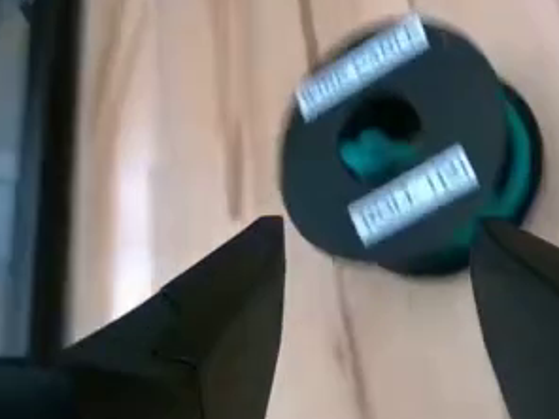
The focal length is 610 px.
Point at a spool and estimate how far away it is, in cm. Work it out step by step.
Position in the image: (412, 136)
Edge pixels: (310, 243), (495, 76)
Size in pixels = √((495 - 310)² + (243 - 76)²) = 249 px
Actual size ≈ 5.9 cm
Distance from the camera = focal length × actual size / size in pixels = 610 × 5.9 / 249 = 14.5 cm
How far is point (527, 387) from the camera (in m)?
0.081
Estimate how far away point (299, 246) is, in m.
0.210
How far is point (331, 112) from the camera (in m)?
0.155
